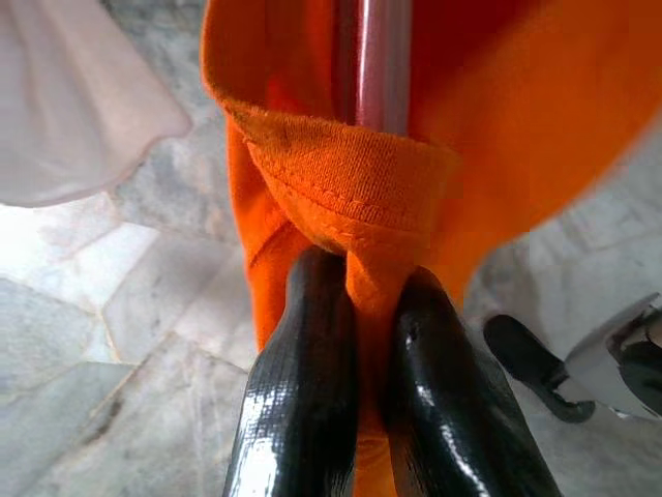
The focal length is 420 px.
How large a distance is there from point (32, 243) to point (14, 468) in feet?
1.19

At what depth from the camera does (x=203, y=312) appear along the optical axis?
69.1 cm

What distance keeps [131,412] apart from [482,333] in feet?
1.88

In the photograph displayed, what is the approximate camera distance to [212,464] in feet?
2.05

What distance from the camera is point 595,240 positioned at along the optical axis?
72.8 centimetres

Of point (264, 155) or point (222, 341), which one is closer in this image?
point (264, 155)

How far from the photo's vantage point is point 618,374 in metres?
0.39

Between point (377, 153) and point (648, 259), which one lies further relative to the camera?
point (648, 259)

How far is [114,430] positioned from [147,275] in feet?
0.81

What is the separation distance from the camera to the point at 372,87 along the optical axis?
72 millimetres

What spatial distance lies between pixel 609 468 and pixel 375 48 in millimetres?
762

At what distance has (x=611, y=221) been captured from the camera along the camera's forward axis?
2.424 feet

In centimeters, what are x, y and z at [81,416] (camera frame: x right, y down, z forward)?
(-39.6, 26.9, 65.0)

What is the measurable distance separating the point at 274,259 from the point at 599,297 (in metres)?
0.76

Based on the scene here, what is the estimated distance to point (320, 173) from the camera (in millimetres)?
65

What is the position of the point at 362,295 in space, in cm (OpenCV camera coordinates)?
(0.5, 0.8, 6.6)

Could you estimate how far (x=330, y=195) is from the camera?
65mm

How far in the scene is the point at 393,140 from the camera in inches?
2.39

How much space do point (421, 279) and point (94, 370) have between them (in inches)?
29.46

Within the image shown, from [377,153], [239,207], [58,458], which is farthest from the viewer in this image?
[58,458]

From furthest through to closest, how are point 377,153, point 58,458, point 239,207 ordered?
point 58,458 > point 239,207 > point 377,153

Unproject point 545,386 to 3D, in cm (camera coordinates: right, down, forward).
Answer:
(31.4, 20.8, 60.9)

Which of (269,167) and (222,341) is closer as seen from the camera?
(269,167)
